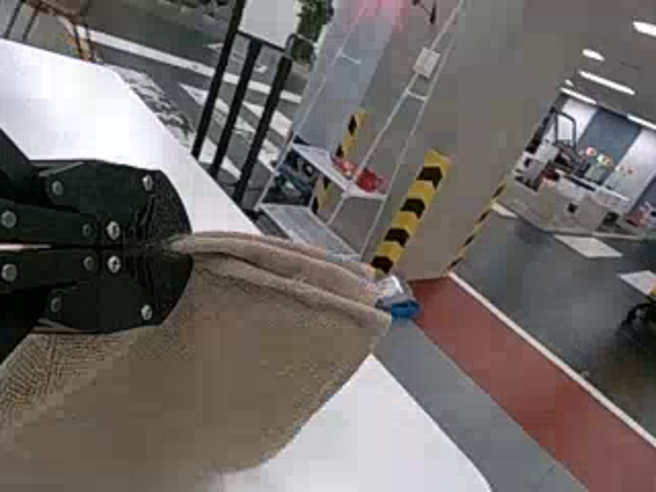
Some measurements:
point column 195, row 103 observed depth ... 4.35 metres
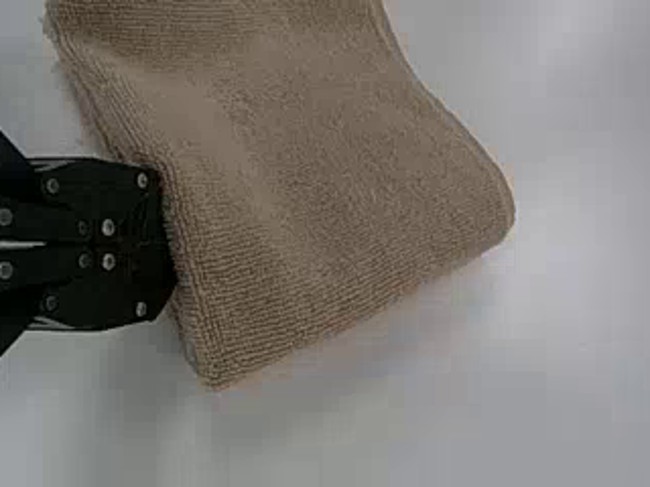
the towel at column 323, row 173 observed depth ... 0.24 metres
